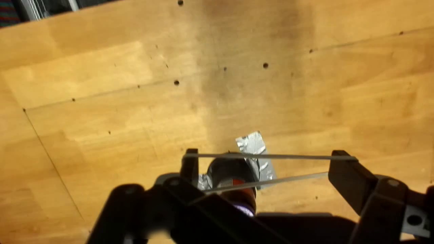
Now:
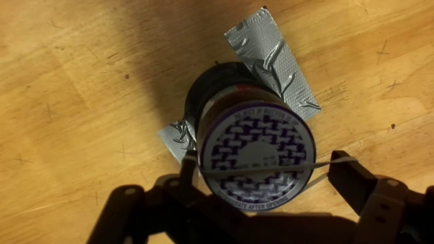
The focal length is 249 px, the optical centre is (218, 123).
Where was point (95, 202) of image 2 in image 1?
hidden
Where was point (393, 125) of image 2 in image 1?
[316, 197]
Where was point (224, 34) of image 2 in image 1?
[235, 139]
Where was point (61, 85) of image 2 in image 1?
[148, 147]
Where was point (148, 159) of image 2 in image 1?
hidden
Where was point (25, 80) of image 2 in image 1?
[131, 141]
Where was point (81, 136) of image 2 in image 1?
[151, 172]
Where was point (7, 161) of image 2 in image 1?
[110, 176]
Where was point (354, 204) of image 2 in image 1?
on the gripper
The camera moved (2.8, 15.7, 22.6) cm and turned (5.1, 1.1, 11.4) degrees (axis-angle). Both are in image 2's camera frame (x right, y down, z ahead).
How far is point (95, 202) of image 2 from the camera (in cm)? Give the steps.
Same point in image 1: hidden, so can't triangulate
Estimated depth ≈ 29.2 cm
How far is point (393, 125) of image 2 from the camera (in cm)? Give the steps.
Same point in image 1: (316, 197)
Lens distortion: small
With the camera's turn undone = (316, 197) rotated by (-5.1, -1.1, -11.4) degrees = (328, 200)
Shift in y = 200 − 125 = 75 px
Pixels from centre = 200 − 123 = 77 px
Depth = (focal length × move down − pixels from centre × move ahead) ÷ shift = (249 × 15.7 − 77 × 22.6) ÷ 75 = (3909.3 − 1740.2) ÷ 75 = 2169.1 ÷ 75 = 28.9 cm
